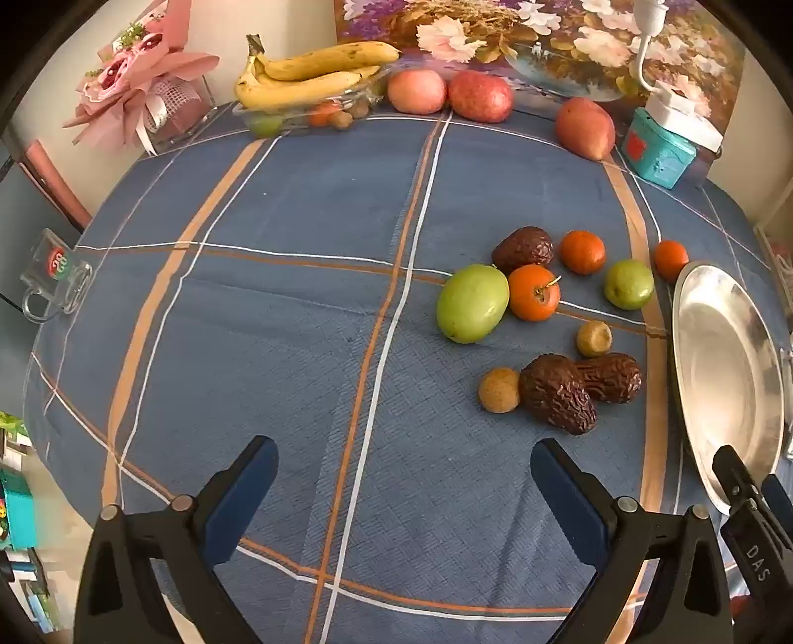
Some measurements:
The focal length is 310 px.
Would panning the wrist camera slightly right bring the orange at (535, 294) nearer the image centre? yes
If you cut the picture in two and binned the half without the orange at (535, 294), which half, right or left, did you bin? left
